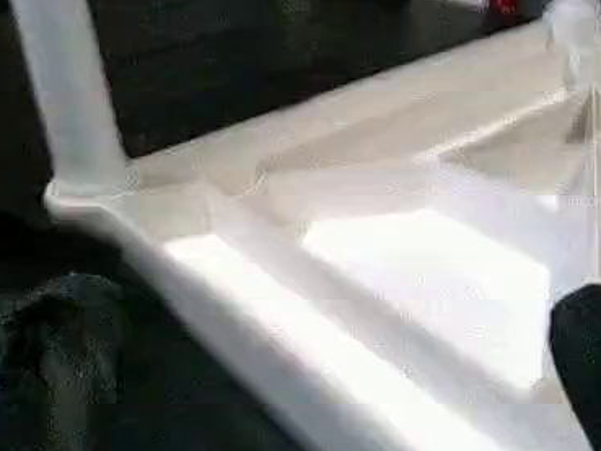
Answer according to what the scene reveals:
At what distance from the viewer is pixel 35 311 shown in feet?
0.260

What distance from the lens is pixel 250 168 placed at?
436 mm

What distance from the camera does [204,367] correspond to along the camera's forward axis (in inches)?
11.96

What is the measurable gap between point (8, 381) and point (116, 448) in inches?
8.39

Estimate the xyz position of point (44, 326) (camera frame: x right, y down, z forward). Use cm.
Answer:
(-3.1, 1.2, 7.8)

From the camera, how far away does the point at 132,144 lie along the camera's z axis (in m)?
0.544

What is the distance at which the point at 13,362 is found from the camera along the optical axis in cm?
7.2

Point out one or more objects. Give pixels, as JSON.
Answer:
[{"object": "leg", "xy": [51, 38]}]

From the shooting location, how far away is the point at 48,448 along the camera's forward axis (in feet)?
0.237

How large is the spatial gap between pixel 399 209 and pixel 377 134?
0.090m

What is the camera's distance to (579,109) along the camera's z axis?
48.3cm

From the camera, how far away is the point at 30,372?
7.3 cm

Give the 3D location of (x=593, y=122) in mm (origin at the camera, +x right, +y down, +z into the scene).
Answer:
(212, -75, 476)
